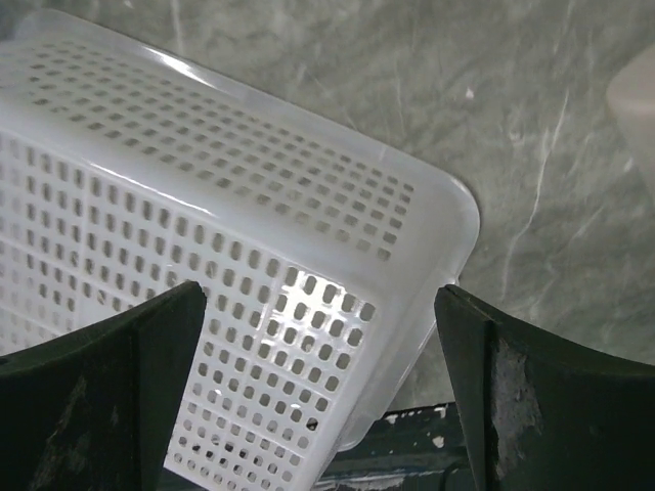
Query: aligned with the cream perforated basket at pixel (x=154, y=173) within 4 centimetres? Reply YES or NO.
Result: NO.
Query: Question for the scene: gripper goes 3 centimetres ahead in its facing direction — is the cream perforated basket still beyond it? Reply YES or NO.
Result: YES.
